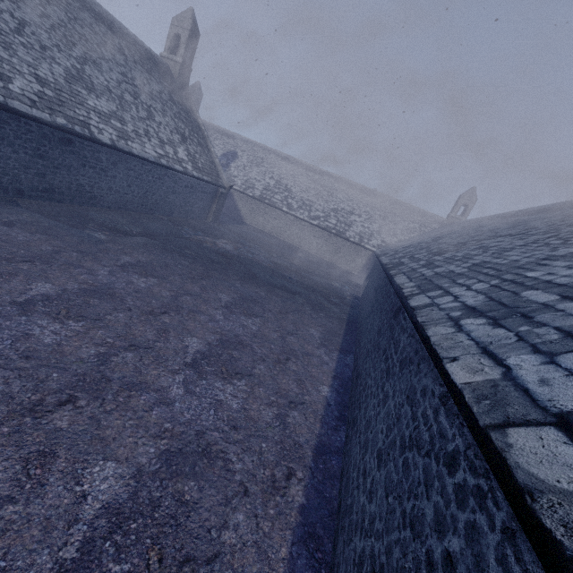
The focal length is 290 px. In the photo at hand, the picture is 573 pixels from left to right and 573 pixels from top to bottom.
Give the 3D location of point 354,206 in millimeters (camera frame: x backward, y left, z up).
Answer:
(-31953, -7639, 8937)

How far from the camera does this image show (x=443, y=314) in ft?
12.7

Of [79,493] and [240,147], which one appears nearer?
[79,493]

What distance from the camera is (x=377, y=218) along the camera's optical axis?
31203 mm

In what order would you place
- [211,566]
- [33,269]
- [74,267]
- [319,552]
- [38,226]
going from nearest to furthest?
1. [211,566]
2. [319,552]
3. [33,269]
4. [74,267]
5. [38,226]

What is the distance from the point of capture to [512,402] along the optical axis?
184 cm

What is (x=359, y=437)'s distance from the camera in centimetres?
470

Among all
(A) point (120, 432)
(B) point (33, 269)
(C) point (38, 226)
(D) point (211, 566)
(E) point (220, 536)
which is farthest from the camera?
(C) point (38, 226)

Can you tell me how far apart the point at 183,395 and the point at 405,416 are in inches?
139

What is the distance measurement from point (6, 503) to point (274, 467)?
302 cm

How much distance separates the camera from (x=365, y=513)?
3.16 metres

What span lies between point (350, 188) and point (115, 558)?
3538cm

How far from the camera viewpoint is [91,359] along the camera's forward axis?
15.8 feet

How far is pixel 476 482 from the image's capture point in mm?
1854

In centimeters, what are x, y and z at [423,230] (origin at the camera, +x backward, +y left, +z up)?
(-3081, -1468, 602)

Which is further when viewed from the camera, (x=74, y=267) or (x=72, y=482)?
(x=74, y=267)

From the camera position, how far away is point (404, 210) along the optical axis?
106 ft

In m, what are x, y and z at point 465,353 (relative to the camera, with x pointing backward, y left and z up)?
(-2.66, -1.66, -0.62)

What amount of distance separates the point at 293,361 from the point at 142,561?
16.6ft

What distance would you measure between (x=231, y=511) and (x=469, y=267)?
633cm

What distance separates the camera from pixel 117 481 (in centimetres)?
330

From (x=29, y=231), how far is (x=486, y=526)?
36.7ft

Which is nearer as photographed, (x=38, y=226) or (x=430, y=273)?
(x=430, y=273)
